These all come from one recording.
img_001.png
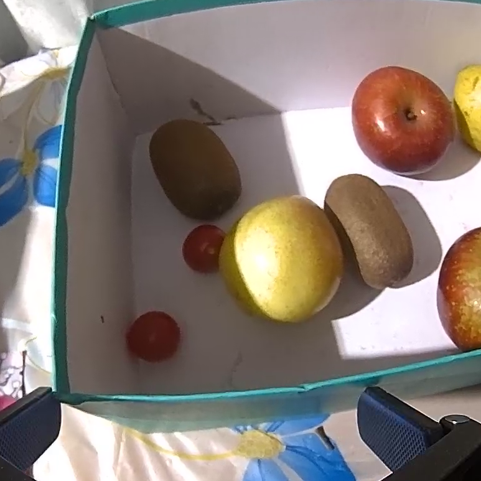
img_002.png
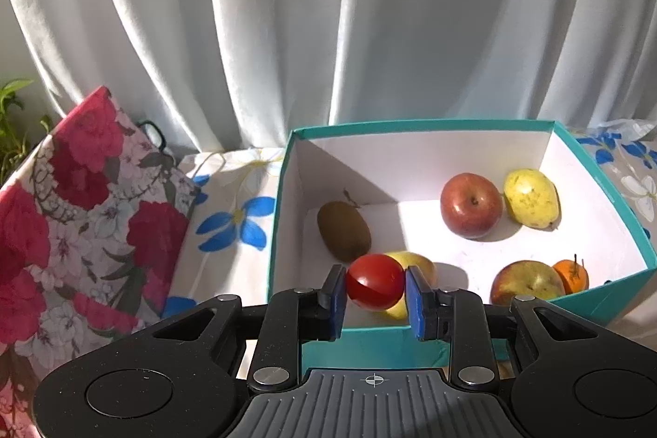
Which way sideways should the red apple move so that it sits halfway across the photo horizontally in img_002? left
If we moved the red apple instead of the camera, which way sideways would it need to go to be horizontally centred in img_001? left
